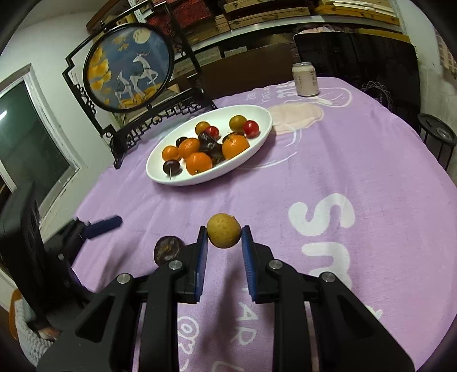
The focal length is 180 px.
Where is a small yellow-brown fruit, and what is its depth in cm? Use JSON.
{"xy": [224, 229], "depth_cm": 11.2}
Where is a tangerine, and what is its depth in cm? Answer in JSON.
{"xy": [199, 162], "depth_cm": 24.8}
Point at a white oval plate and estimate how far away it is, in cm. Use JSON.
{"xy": [218, 118], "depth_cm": 40.3}
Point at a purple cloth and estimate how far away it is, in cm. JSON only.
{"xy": [338, 149], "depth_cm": 21.3}
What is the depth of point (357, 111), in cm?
25.9
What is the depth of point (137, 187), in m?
0.343
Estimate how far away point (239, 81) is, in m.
1.021
